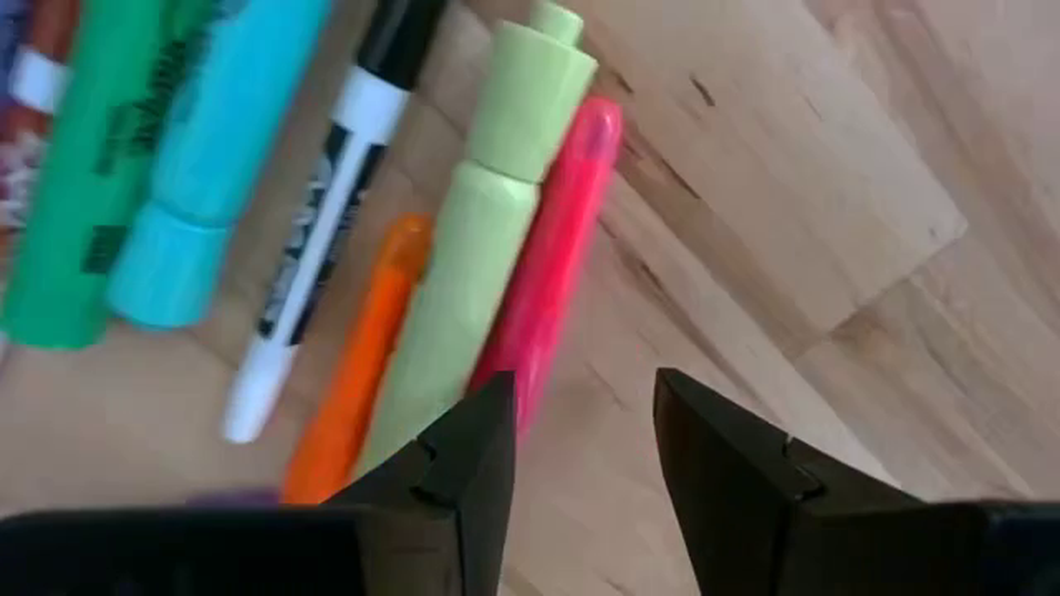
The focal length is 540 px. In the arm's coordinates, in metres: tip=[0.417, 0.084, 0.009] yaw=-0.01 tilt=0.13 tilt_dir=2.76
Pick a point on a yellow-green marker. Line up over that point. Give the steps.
Yellow-green marker: pixel (482, 217)
Going straight down, the gripper lands at: (592, 361)
Offset right in the image ~ -0.021 m
Offset up in the image ~ 0.035 m
Image right, in the arm's axes = (cos(yaw), sin(yaw)) = (cos(-0.01), sin(-0.01)) = (1.000, -0.010)
Image up, in the arm's axes = (-sin(yaw), cos(yaw)) = (0.010, 1.000)
Move = offset right * image right + offset up * image up = -0.021 * (1.000, -0.010) + 0.035 * (0.010, 1.000) = (-0.021, 0.035) m
Target = tip + move = (0.417, 0.084) + (-0.021, 0.035) = (0.396, 0.119) m
Length of the move = sqrt((-0.021)**2 + 0.035**2) = 0.041 m
Lined up already (within 0.02 m)? 0.041 >= 0.02, so no
